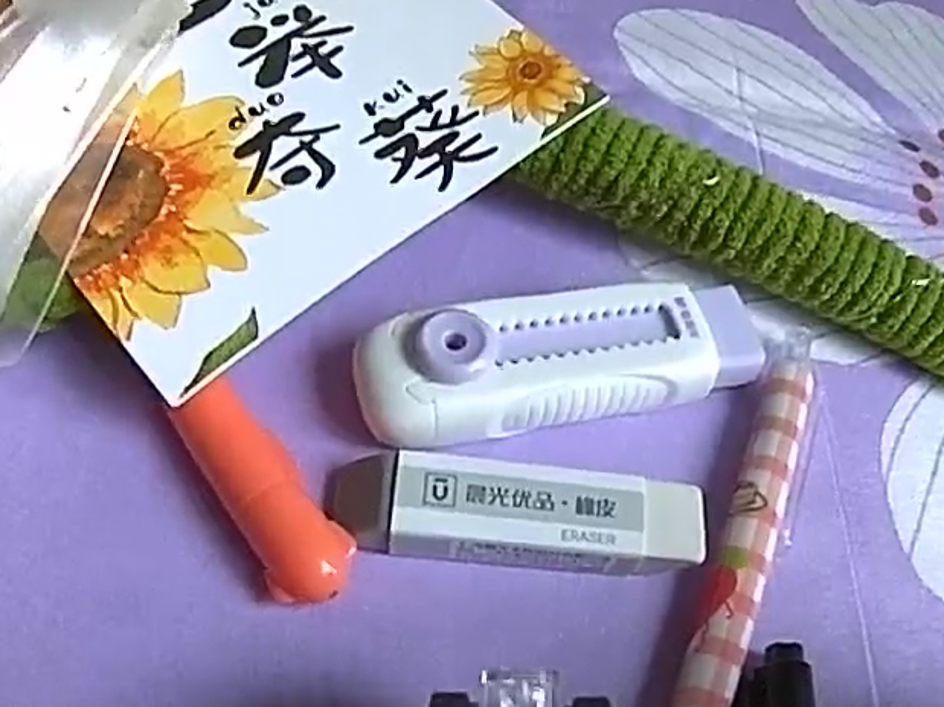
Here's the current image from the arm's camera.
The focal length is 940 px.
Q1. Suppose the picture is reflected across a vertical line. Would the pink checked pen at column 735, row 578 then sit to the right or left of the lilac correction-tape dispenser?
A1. left

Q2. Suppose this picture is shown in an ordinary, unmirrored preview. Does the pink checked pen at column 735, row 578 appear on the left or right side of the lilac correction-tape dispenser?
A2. right

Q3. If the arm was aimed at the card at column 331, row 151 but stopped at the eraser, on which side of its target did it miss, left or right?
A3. right

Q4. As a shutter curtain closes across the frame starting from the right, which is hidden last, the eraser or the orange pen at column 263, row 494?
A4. the orange pen

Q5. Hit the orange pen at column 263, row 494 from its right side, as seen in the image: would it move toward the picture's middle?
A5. no

